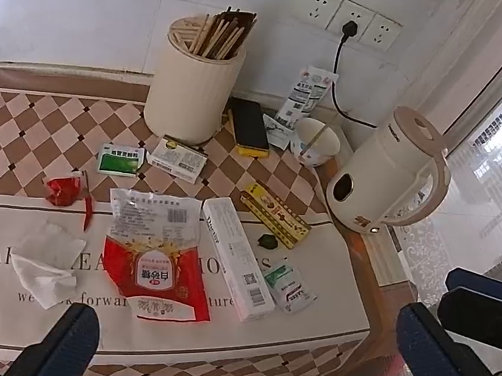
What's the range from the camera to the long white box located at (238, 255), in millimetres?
571 millimetres, roughly.

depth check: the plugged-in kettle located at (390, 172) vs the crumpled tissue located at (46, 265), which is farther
I'd go with the plugged-in kettle.

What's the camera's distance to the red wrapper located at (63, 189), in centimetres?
52.4 centimetres from the camera.

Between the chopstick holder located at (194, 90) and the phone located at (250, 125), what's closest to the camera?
The chopstick holder is closest.

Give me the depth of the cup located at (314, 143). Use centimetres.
Around 82.1 centimetres.

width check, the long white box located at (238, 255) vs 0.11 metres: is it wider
no

